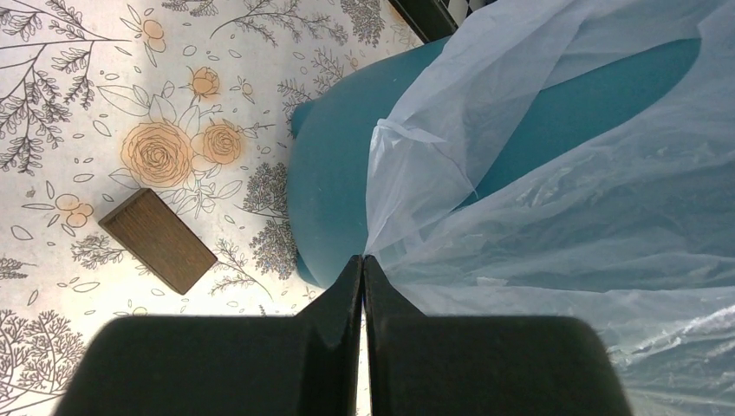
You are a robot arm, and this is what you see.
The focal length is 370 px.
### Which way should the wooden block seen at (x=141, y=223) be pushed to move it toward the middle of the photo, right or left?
right

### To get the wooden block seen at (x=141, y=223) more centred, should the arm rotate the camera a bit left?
yes

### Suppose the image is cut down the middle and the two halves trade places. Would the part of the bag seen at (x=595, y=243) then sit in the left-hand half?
yes

